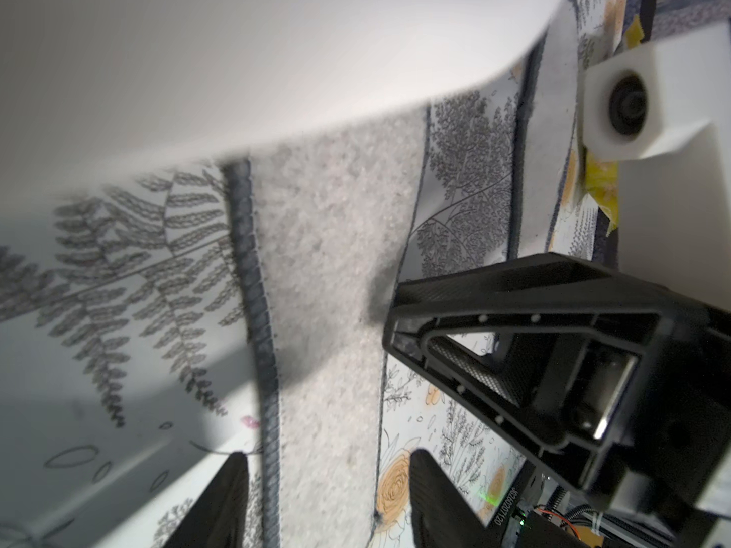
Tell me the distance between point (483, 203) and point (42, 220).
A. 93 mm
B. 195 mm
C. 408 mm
B. 195 mm
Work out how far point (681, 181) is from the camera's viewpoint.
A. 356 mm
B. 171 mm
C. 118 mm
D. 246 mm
C. 118 mm
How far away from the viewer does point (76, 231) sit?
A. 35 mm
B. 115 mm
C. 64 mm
C. 64 mm
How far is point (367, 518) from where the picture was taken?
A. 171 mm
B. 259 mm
A. 171 mm
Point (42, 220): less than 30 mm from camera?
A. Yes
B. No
B. No
